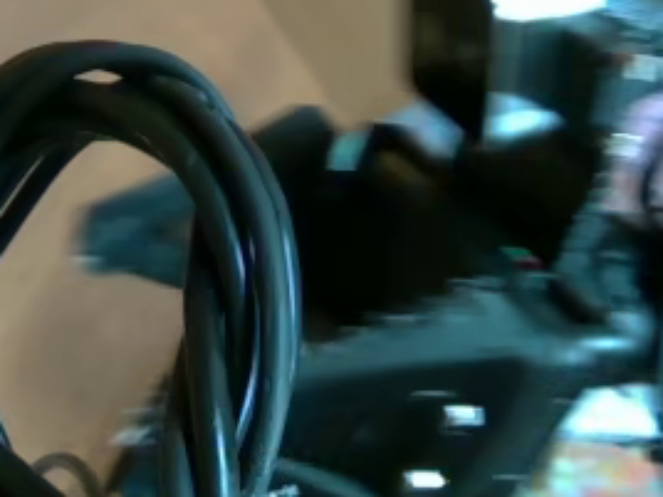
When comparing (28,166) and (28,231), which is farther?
(28,231)

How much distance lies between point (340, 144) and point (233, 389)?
5.73 inches

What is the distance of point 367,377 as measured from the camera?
0.545ft

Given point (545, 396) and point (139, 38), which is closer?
point (545, 396)

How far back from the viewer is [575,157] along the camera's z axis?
0.191 metres

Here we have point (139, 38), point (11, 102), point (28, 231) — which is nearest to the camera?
point (11, 102)

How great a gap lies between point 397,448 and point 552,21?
0.097m

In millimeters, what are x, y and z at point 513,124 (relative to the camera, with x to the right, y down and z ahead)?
(40, -28, 188)

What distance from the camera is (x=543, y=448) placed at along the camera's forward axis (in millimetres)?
194

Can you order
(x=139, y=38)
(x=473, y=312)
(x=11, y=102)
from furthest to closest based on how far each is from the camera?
(x=139, y=38)
(x=473, y=312)
(x=11, y=102)

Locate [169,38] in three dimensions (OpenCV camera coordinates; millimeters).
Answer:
(-154, -199, 750)

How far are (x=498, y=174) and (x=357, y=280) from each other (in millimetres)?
52

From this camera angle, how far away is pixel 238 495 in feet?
0.311

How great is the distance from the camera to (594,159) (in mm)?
189

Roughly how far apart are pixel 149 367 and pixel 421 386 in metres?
0.454

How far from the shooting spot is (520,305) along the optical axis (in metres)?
0.180

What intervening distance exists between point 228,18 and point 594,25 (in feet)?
2.363

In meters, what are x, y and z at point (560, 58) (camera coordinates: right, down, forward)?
(0.047, -0.040, 0.178)

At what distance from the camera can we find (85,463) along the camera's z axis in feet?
1.690

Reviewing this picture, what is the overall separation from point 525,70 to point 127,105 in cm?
9.0

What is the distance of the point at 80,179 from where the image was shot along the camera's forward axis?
0.595 metres

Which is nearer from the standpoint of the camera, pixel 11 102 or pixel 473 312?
pixel 11 102

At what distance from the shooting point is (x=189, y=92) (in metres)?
0.128
